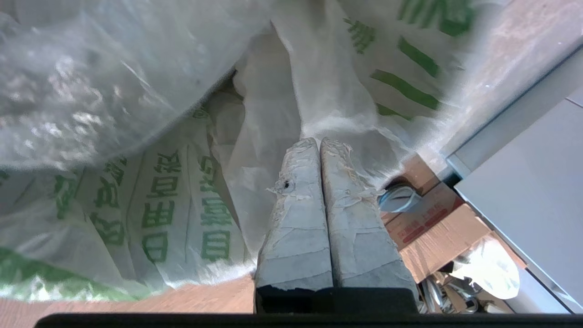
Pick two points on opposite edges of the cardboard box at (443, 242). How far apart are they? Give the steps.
Real size ≈ 11.4 cm
Edge pixels: (432, 227), (454, 258)
Apparent size = √((454 − 432)² + (258 − 227)²) = 38 px
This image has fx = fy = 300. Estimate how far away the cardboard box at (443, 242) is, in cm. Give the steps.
Depth = focal length × real size / apparent size = 300 × 11.4 / 38 = 90.0 cm
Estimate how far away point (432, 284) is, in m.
0.973
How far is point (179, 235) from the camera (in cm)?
15.0
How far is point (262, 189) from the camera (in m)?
0.167
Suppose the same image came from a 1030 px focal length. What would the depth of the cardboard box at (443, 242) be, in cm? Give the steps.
Depth = focal length × real size / apparent size = 1030 × 11.4 / 38 = 309.0 cm
